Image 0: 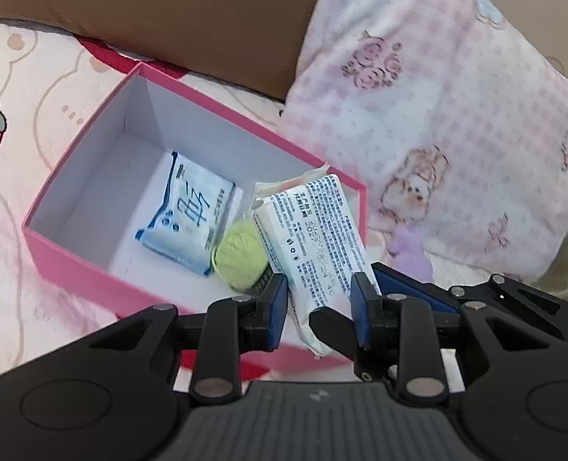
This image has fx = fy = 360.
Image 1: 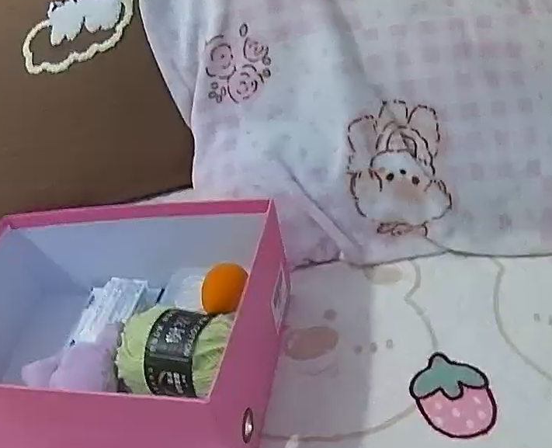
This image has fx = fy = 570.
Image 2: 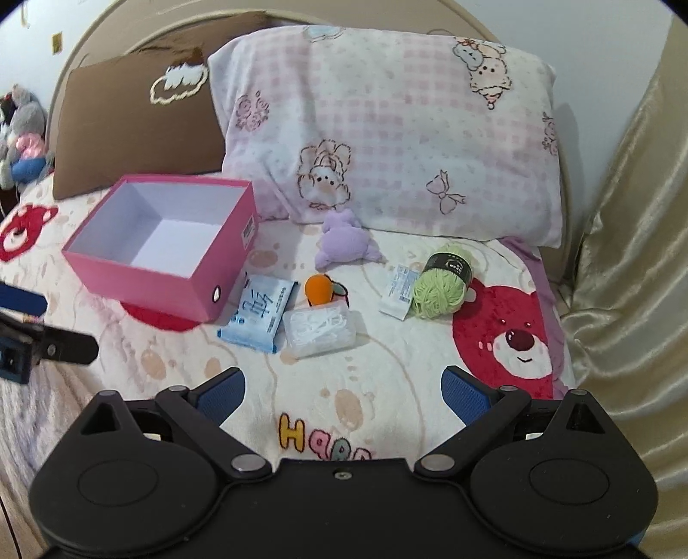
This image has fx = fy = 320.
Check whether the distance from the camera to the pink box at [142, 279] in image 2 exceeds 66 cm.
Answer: No.
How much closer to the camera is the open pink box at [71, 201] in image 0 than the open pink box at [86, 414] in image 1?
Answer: 5.4 cm.
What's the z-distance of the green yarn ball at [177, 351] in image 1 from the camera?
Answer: Approx. 40.6 cm.
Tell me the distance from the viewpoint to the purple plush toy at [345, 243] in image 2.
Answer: Approx. 48.8 cm.
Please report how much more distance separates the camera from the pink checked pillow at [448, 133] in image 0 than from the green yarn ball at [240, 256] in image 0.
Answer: Approx. 11.0 cm.
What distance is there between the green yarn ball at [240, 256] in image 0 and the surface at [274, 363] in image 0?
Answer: Approx. 11.1 cm.
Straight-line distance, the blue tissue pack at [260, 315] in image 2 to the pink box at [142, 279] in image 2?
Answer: Approx. 16.9 cm.
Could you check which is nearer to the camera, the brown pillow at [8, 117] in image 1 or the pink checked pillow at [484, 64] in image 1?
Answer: The pink checked pillow.
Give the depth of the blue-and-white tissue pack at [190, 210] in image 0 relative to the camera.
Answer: Approx. 35.8 cm.
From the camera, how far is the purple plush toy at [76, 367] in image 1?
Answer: Approx. 43.8 cm.
